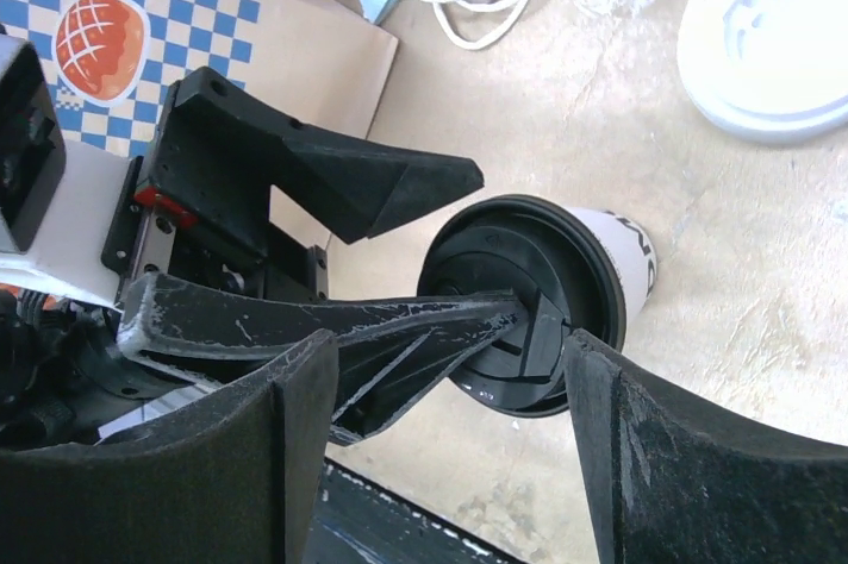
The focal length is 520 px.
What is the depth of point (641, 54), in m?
0.270
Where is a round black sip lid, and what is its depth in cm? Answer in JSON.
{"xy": [515, 245], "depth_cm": 18.8}
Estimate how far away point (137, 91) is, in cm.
28.6
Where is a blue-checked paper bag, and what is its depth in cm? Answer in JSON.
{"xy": [290, 45], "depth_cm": 32.7}
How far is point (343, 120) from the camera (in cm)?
38.4
